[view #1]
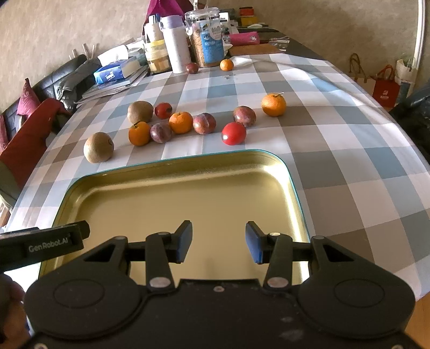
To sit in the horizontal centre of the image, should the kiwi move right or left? Right
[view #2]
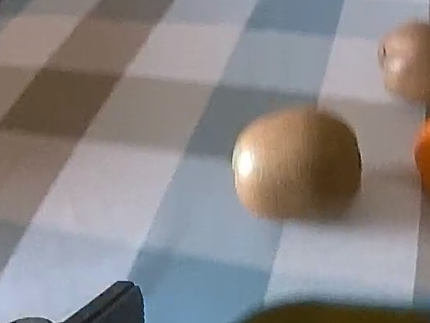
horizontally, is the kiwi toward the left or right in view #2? Right
